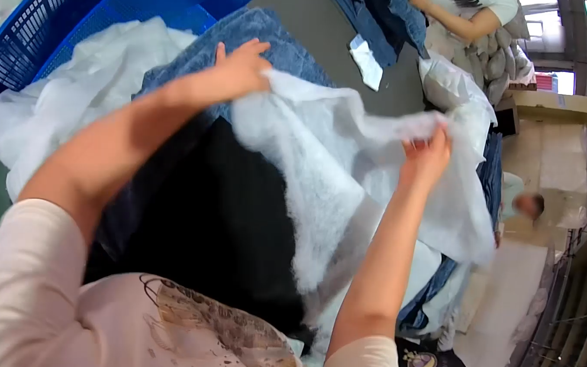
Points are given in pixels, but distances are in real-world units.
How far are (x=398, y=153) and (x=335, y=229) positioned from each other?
0.661 feet

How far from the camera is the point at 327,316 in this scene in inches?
20.71

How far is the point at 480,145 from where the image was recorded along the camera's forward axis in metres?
0.769

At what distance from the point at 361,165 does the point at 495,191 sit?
78.3 centimetres

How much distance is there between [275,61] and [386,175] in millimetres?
329

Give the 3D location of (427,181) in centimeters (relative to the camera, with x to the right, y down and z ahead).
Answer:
(21.2, -0.2, 38.1)

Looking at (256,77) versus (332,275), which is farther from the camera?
(332,275)

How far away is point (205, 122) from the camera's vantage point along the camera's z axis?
0.354 meters

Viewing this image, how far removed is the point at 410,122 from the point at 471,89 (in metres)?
0.659

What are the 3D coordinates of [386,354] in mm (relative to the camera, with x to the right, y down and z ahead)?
(127, 228, 284)

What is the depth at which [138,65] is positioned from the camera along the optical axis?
73.7 cm

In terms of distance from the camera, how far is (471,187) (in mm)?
437

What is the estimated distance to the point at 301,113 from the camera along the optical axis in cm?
43.1

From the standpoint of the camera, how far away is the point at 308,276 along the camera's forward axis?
1.477 feet

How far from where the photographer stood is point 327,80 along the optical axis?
50.4cm

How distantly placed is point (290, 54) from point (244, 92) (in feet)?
0.565

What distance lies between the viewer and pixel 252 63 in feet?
1.131

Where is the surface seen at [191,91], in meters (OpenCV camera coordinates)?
(-0.119, -0.109, 0.283)

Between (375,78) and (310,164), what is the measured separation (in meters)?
0.472
